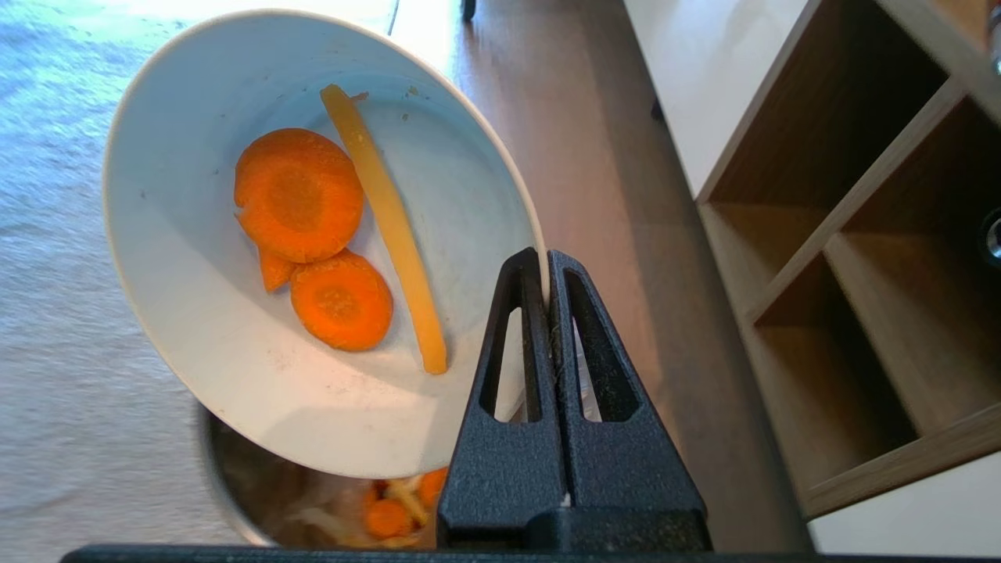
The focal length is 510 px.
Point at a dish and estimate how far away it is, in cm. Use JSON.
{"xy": [235, 374], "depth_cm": 16.2}
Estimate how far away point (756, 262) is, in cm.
56.4
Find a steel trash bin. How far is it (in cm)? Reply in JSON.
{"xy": [227, 501], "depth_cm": 23.4}
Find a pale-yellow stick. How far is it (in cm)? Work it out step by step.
Location: (386, 227)
Opposite edges: (338, 86), (446, 371)
Size in the image = √((446 - 338)² + (371 - 86)²) = 305 px
Physical size ≈ 9.8 cm
Distance from the camera = focal length × physical size / size in the image = 510 × 9.8 / 305 = 16.4 cm
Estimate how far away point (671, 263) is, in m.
0.743
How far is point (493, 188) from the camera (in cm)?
15.8
